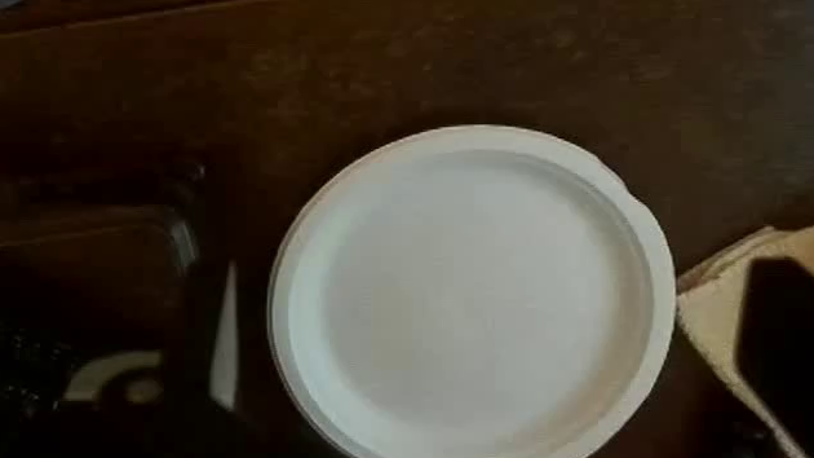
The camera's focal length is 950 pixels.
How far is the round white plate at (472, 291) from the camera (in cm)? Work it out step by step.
Actual size ~ 25.5 cm
Opposite edges: (270, 307), (673, 307)
Apparent size = 673 - 270 = 403 px
Depth = focal length * actual size / apparent size = 950 * 25.5 / 403 = 60.1 cm
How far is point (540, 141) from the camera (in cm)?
56.4
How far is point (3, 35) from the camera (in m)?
0.585
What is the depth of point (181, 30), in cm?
57.9
